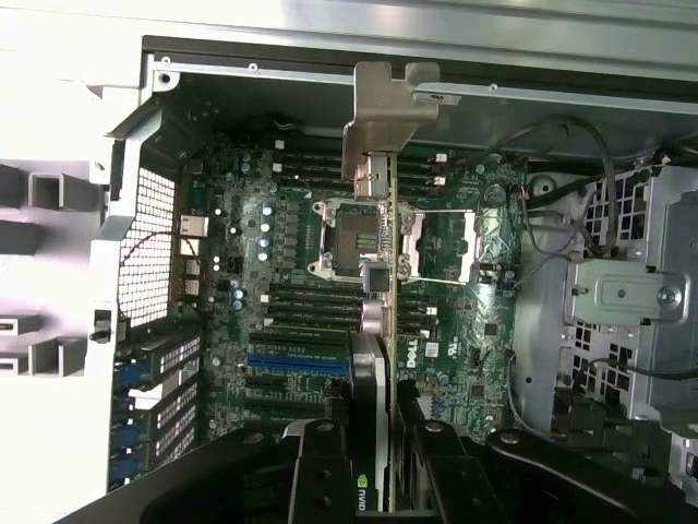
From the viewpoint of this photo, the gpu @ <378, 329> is 0.156 m away.
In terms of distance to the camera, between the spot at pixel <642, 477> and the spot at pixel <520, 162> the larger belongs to the spot at pixel <520, 162>.
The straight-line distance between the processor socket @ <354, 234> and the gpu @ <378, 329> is 0.243 m.
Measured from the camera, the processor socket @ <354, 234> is 0.394 m away.
